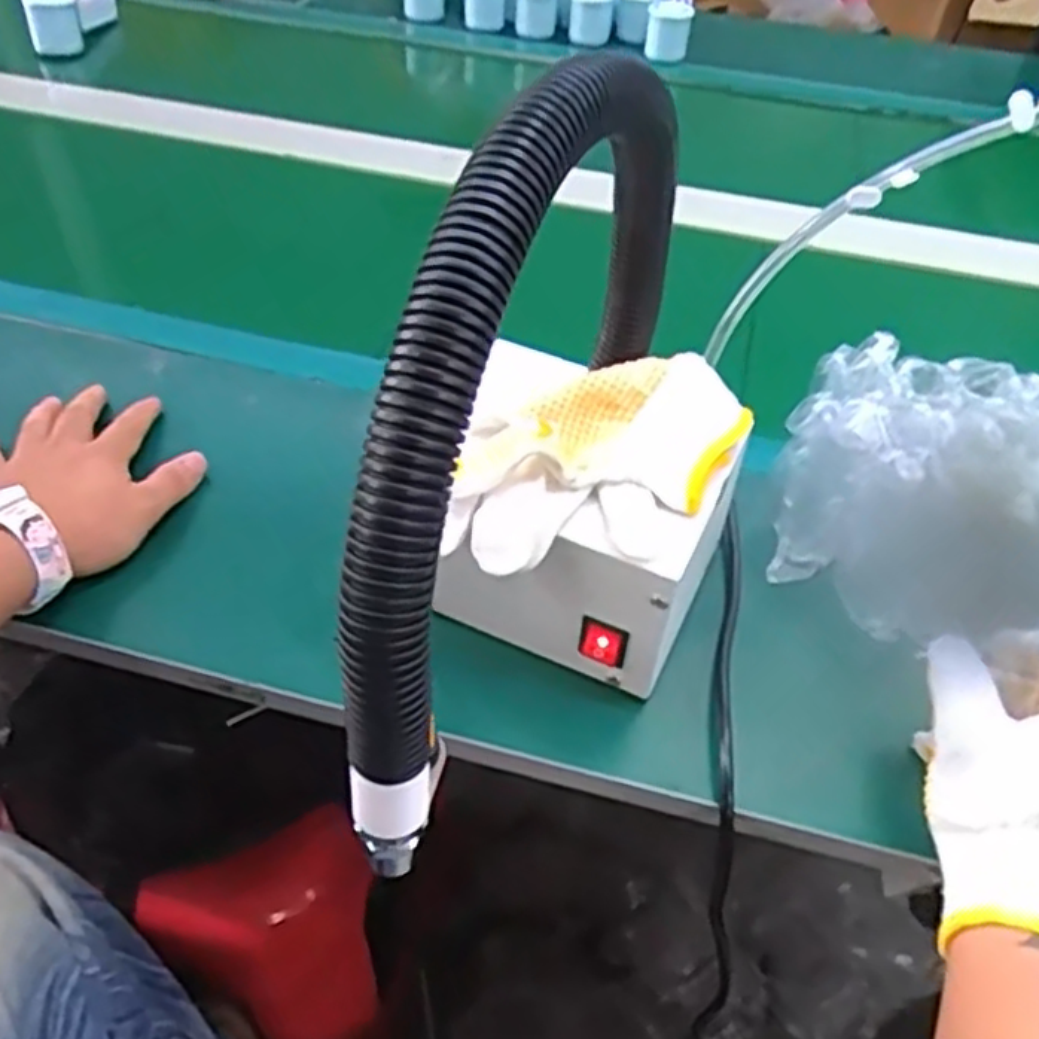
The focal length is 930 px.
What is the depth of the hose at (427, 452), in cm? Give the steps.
Endpoints: (666, 88), (349, 785)
True size ≈ 28.9 cm
Apparent size = √((666 - 349)² + (785 - 88)²) = 766 px
Distance from the camera = focal length · true size / apparent size = 930 · 28.9 / 766 = 35.1 cm
